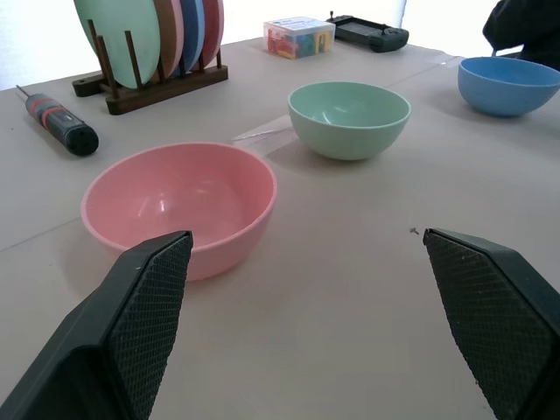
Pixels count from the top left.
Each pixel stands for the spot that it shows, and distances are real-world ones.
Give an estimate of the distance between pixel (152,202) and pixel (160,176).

0.025 m

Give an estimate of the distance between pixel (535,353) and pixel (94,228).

0.236 m

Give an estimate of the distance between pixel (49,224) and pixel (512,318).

0.343 m

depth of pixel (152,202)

0.307 m

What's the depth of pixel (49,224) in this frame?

0.302 m

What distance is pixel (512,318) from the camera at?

0.066 m

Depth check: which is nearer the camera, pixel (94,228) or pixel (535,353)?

pixel (535,353)

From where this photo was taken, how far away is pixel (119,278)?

0.070 m

